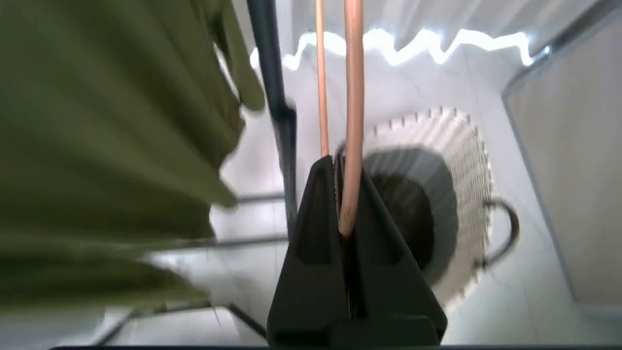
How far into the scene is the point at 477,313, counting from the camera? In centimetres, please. Maybe 99.1 centimetres.
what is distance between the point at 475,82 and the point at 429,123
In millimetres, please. The distance is about 684 millimetres.
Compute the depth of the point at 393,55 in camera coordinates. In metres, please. Maybe 1.261 metres.
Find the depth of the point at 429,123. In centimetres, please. Somewhere near 74.0 centimetres.
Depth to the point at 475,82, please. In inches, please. Approximately 49.2 inches.
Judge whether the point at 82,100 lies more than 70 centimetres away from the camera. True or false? false
